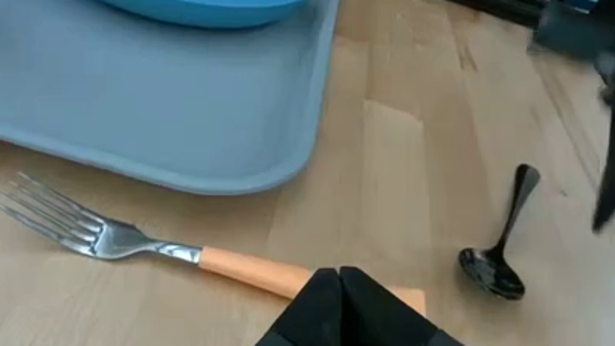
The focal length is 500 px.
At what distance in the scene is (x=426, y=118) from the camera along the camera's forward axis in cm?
39.3

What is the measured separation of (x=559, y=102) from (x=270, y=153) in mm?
319

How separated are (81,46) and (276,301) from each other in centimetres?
22.7

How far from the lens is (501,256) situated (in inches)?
11.36

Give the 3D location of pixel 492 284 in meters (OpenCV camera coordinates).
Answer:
(0.099, 0.060, 0.266)

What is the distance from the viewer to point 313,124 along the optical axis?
0.993 ft

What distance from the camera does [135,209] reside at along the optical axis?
24.5 cm

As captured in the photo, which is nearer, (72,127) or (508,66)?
(72,127)

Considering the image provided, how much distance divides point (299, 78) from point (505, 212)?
0.560 ft

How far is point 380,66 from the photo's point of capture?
43.7 cm

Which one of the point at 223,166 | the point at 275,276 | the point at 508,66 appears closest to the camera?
the point at 275,276

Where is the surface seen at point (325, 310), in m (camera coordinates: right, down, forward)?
(0.003, 0.023, 0.082)

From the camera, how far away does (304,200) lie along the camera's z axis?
28.5cm

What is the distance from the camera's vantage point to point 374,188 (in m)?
0.312

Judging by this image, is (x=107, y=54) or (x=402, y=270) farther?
(x=107, y=54)

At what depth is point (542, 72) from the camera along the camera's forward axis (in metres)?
0.526

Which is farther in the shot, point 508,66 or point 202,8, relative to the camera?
point 508,66

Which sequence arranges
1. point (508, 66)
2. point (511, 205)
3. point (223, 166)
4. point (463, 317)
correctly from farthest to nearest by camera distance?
point (508, 66)
point (511, 205)
point (223, 166)
point (463, 317)

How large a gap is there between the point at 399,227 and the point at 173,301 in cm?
13.9

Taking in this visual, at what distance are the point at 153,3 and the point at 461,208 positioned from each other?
25.4 cm

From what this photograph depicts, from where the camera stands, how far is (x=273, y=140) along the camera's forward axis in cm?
31.3

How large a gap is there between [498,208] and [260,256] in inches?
7.04

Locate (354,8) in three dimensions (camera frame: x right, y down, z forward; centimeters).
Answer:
(4.7, -16.5, 51.3)
